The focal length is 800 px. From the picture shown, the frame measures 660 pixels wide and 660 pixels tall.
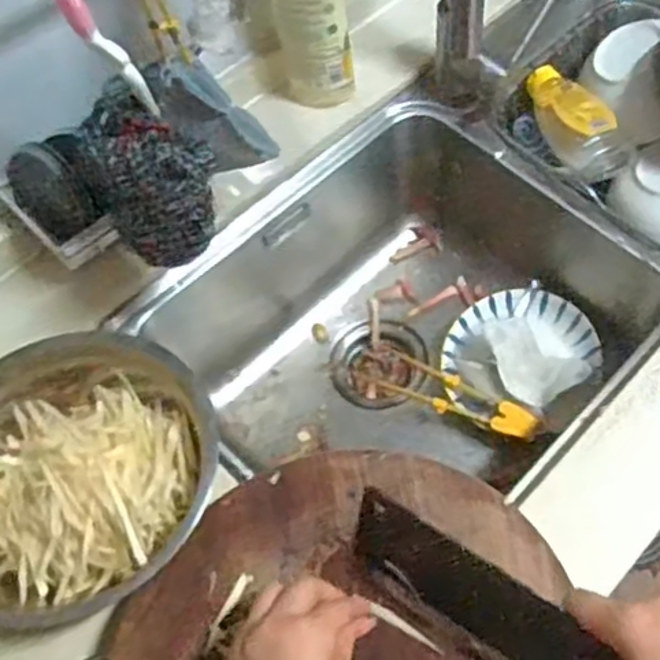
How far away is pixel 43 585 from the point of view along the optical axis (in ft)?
2.01

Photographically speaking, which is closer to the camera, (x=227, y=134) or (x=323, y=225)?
(x=227, y=134)

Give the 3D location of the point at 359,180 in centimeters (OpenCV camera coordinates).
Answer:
(3.8, -17.8, 95.1)

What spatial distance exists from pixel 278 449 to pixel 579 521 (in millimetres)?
368

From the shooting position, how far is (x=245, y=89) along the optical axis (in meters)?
0.81

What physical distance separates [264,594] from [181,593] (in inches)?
3.43

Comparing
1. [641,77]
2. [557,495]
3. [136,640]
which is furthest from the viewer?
[641,77]

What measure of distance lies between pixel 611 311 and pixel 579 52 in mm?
324

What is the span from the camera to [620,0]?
87.2 centimetres

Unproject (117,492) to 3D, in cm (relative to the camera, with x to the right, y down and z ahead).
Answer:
(-14.6, 11.4, 59.9)

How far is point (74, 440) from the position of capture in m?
0.61

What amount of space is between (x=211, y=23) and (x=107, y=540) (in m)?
0.38

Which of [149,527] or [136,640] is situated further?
[149,527]

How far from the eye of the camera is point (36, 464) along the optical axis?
60.4 cm

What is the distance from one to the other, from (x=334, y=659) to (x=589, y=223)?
48.5cm

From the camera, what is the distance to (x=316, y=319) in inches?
37.52

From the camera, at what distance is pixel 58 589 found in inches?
24.11

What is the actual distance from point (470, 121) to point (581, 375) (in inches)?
11.53

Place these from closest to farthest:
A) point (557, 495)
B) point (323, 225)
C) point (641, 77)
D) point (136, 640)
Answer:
point (136, 640) → point (557, 495) → point (641, 77) → point (323, 225)

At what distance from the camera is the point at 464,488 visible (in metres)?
0.58

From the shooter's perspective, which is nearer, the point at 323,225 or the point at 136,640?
the point at 136,640

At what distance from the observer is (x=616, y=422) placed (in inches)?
25.34

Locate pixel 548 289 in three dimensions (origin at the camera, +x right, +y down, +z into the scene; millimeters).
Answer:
(248, -46, 876)
